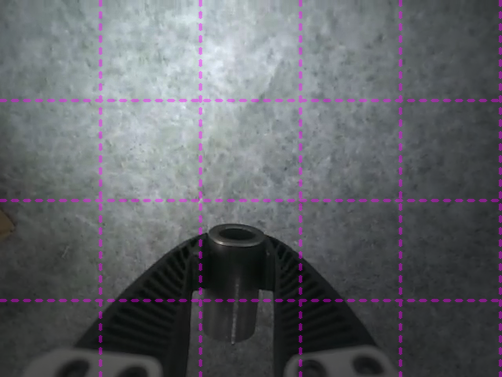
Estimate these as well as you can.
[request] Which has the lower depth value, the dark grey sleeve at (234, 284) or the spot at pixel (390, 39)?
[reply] the dark grey sleeve at (234, 284)
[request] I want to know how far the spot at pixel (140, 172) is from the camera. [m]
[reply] 0.145 m
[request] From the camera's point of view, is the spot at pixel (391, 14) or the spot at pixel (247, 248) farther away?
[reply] the spot at pixel (391, 14)
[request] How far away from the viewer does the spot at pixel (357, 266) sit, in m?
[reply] 0.140 m
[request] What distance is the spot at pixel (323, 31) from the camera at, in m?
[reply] 0.137 m
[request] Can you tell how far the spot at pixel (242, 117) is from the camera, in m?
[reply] 0.140 m
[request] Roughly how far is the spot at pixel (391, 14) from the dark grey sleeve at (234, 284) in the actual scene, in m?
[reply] 0.115 m
